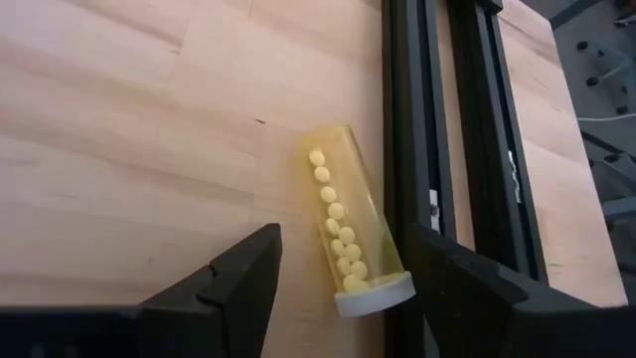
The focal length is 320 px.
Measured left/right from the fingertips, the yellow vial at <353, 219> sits 0.2 centimeters to the right.
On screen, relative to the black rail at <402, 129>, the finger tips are lower.
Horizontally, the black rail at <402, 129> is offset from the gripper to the right.
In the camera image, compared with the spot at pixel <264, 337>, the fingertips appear higher.
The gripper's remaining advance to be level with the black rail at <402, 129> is 3.7 centimeters.
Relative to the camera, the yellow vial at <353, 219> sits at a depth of 11.1 centimeters.
